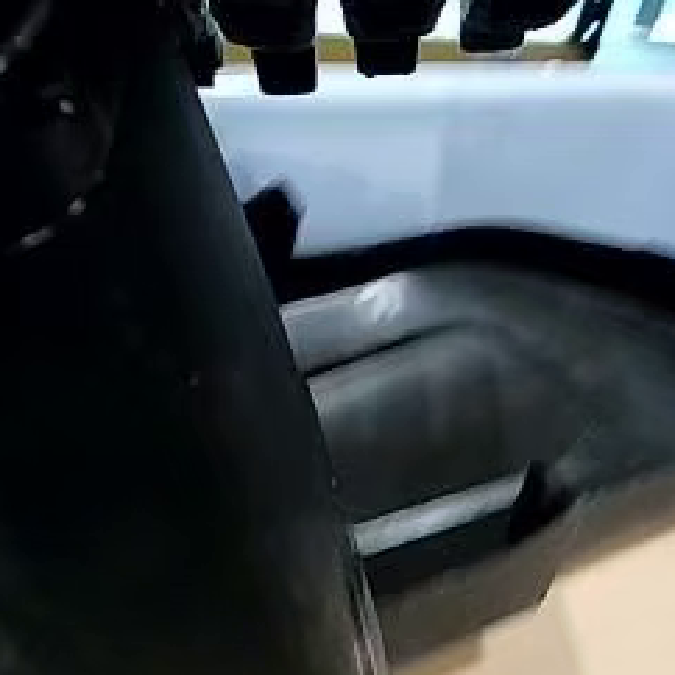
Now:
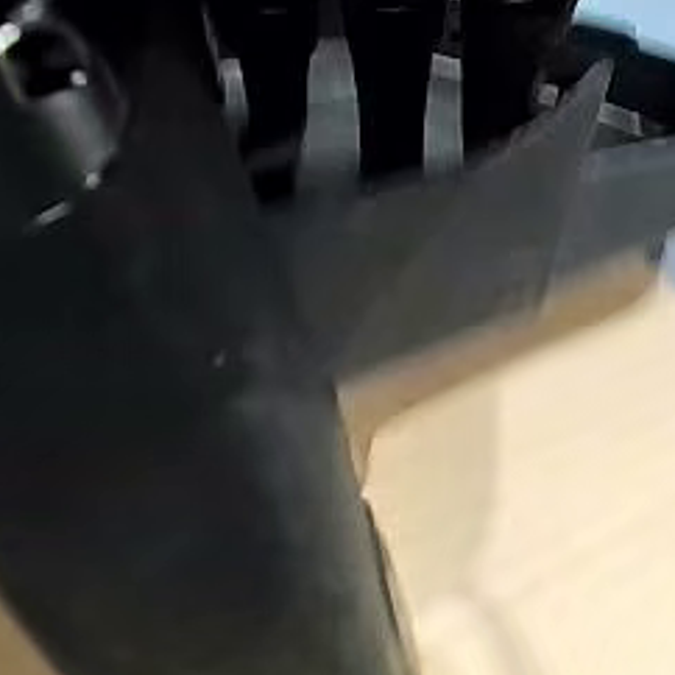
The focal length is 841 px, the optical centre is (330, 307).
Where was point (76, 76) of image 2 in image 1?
on the gripper
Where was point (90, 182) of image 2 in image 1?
on the gripper
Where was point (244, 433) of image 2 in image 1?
on the gripper
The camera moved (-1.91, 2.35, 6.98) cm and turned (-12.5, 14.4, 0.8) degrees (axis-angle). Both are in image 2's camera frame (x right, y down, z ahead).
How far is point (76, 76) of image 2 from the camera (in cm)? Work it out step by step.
Match in image 1: it moves with the camera, so can't triangulate
Depth by eye: about 5.4 cm
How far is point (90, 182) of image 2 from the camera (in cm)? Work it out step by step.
Match in image 1: it moves with the camera, so can't triangulate
Depth by eye: about 5.6 cm
